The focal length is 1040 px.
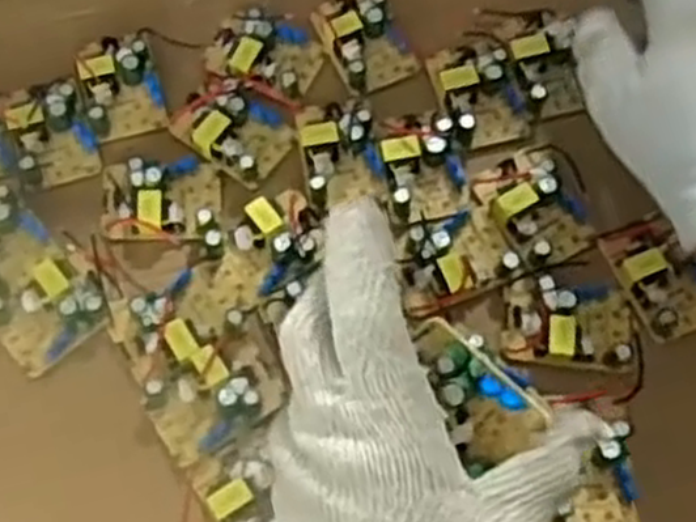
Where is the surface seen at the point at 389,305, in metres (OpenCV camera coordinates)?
(0.012, 0.014, 0.330)

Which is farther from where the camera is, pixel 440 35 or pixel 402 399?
pixel 440 35

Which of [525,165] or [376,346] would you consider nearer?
[376,346]

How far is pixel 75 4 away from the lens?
1.585ft

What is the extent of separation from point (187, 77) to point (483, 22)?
14.0cm

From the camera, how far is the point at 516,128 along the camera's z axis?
0.473 m

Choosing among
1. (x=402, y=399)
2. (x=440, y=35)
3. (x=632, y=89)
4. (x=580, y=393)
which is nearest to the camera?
(x=402, y=399)

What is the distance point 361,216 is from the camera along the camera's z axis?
0.333 metres

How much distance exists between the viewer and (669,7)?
1.283 ft

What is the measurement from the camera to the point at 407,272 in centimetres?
44.4

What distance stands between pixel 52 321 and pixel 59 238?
0.119ft

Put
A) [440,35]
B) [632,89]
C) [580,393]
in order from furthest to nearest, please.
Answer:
[440,35] > [580,393] > [632,89]

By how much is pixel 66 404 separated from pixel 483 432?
17.3 cm

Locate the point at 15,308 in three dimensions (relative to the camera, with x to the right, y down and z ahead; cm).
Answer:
(-13.9, 2.0, 42.8)

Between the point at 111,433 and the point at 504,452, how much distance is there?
0.525 ft

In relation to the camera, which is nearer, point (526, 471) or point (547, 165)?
point (526, 471)

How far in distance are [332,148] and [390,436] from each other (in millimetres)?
174

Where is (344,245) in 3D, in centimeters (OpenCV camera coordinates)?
(-0.1, -0.5, 33.2)

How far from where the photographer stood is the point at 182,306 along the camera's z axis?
43.4 cm

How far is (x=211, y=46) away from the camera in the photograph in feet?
1.585

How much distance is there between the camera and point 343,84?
0.481 meters

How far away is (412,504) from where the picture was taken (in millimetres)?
321

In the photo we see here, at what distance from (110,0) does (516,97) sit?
0.643 feet
